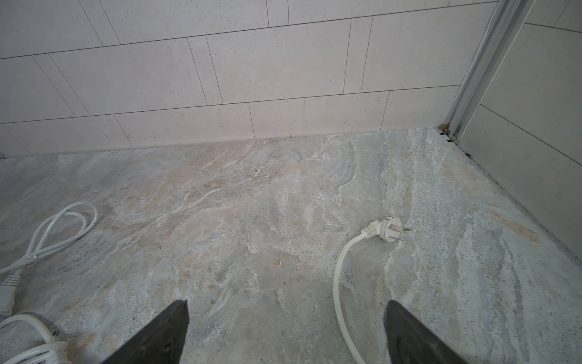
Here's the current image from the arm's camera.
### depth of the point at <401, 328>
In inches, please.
3.0 in.

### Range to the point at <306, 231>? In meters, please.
0.294 m.

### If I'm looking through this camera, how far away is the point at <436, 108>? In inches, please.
18.1 in.

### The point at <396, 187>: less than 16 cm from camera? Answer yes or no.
No.

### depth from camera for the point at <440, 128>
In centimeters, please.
47.9 cm.

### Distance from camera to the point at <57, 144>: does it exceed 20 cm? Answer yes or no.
Yes.

